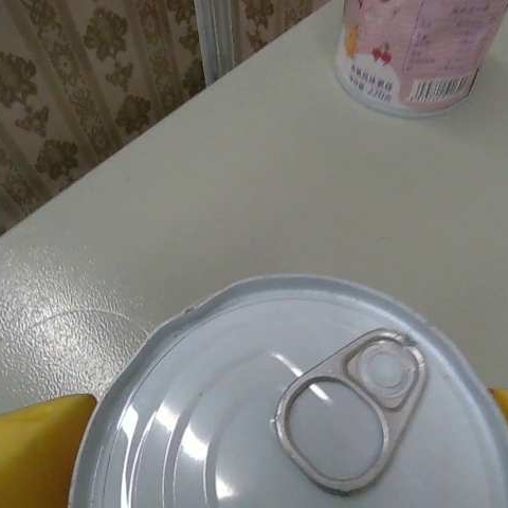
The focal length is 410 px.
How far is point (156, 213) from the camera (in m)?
0.171
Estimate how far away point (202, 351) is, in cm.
8.7
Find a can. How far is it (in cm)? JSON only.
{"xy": [411, 55], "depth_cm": 17.9}
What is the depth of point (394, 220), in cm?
17.2
